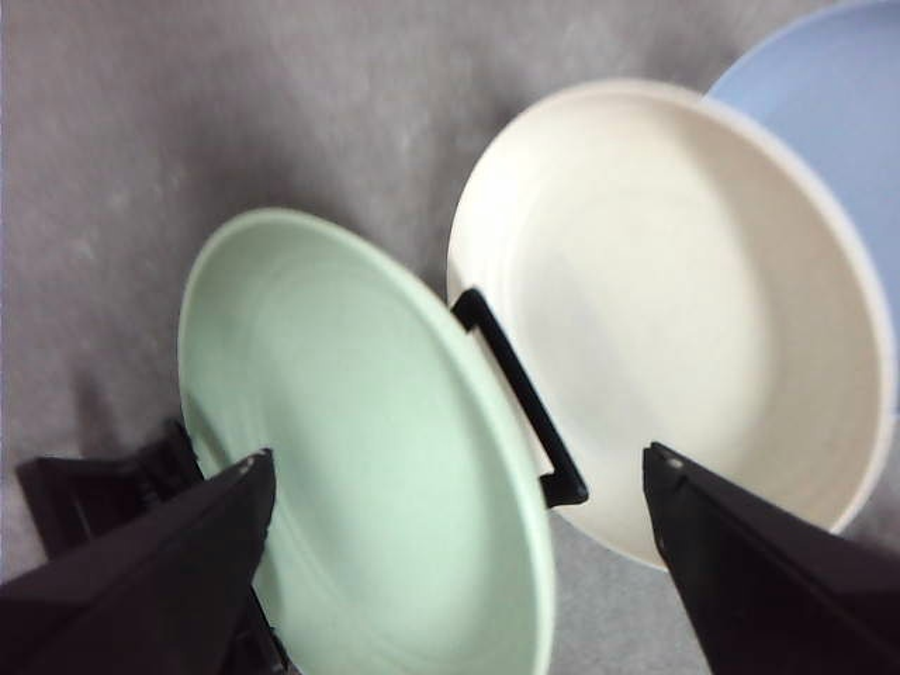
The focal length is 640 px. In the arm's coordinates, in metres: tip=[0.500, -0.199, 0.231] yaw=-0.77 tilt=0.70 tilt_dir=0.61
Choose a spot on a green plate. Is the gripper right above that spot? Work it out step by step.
Green plate: at (408, 561)
Spot straight below the gripper: (419, 501)
Offset right in the image ~ -0.002 m
Offset up in the image ~ -0.019 m
Image right, in the arm's axes = (cos(yaw), sin(yaw)) = (cos(-0.77), sin(-0.77)) = (0.718, -0.696)
Image up, in the arm's axes = (-sin(yaw), cos(yaw)) = (0.696, 0.718)
Move = offset right * image right + offset up * image up = -0.002 * (0.718, -0.696) + (-0.019) * (0.696, 0.718) = (-0.015, -0.012) m
New position = tip + move = (0.500, -0.199) + (-0.015, -0.012) = (0.485, -0.211) m
Length of the move = sqrt((-0.015)**2 + (-0.012)**2) = 0.019 m
Lined up (within 0.02 m)? 0.019 < 0.02, so yes
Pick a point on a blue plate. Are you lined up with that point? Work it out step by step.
Blue plate: at (820, 83)
Spot straight below the gripper: (419, 501)
Offset right in the image ~ 0.189 m
Offset up in the image ~ 0.196 m
Image right, in the arm's axes = (cos(yaw), sin(yaw)) = (cos(-0.77), sin(-0.77)) = (0.718, -0.696)
Image up, in the arm's axes = (-sin(yaw), cos(yaw)) = (0.696, 0.718)
Move = offset right * image right + offset up * image up = 0.189 * (0.718, -0.696) + 0.196 * (0.696, 0.718) = (0.272, 0.009) m
New position = tip + move = (0.500, -0.199) + (0.272, 0.009) = (0.772, -0.190) m
Length of the move = sqrt(0.272**2 + 0.009**2) = 0.272 m
Lined up (within 0.02 m)? 0.272 >= 0.02, so no
